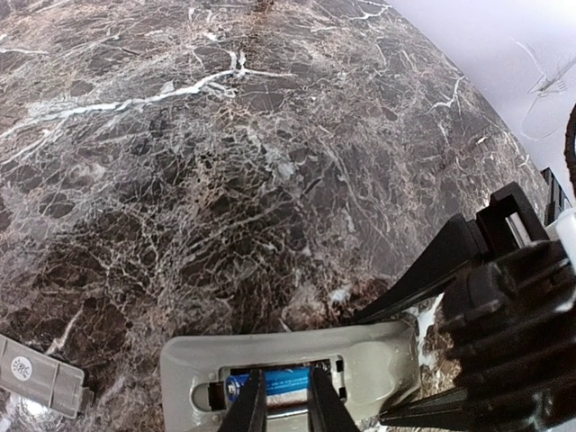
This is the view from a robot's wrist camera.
How much distance separates the camera from point (30, 262), in m?
About 0.113m
Is point (400, 266) nearer to the camera than point (134, 360), or the other way round?
Point (134, 360)
Distance of point (60, 373) from the lens, in m?
About 0.098m
Is the gap between the camera and point (247, 420) smaller than 0.035m? (yes/no)
No
Is point (49, 34) nearer than 0.3m to the camera or not? (yes/no)
Yes
Please report the distance between the lens and point (329, 150). Measure in m.
About 0.208m
What's the length of the vector from point (134, 360) to point (400, 266), in m?
About 0.163m
